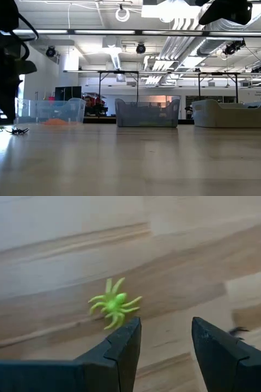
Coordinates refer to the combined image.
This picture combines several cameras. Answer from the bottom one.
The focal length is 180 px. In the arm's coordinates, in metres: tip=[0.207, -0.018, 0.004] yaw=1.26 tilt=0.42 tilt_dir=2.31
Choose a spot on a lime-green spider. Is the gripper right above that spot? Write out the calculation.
Lime-green spider: pixel (115, 304)
Spot straight below the gripper: (159, 321)
Gap right in the image ≈ -0.033 m
Gap up in the image ≈ 0.014 m
Image right, in the arm's axes = (cos(yaw), sin(yaw)) = (cos(1.26), sin(1.26)) = (0.306, 0.952)
Image up, in the arm's axes = (-sin(yaw), cos(yaw)) = (-0.952, 0.306)
Move = gap right × image right + gap up × image up = -0.033 × (0.306, 0.952) + 0.014 × (-0.952, 0.306) = (-0.023, -0.027) m
New position = tip + move = (0.207, -0.018) + (-0.023, -0.027) = (0.184, -0.045) m
Length of the move = √((-0.023)² + (-0.027)²) = 0.035 m
Lined up (within 0.02 m)? 0.035 ≥ 0.02, so no
